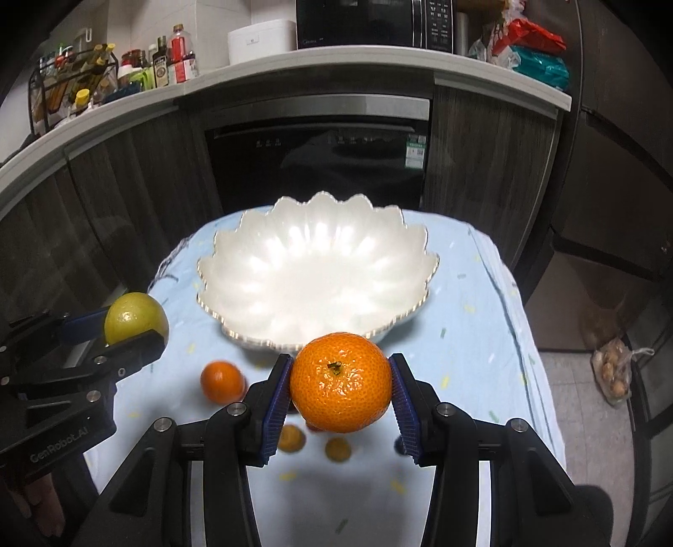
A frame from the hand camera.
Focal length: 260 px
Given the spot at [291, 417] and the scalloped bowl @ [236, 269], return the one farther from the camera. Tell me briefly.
Looks like the scalloped bowl @ [236, 269].
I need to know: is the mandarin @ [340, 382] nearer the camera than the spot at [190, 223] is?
Yes.
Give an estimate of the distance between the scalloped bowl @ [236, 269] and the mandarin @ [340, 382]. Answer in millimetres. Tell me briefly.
Around 285mm, point to point.
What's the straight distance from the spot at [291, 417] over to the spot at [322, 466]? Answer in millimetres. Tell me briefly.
About 55mm, straight-line.
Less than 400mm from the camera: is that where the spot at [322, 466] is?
Yes.
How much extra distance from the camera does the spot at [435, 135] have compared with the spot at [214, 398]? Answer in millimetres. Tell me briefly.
About 270mm.
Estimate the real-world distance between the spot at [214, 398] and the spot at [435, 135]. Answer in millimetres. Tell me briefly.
Somewhere around 617mm.
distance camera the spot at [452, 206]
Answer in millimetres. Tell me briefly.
Roughly 591mm from the viewpoint.
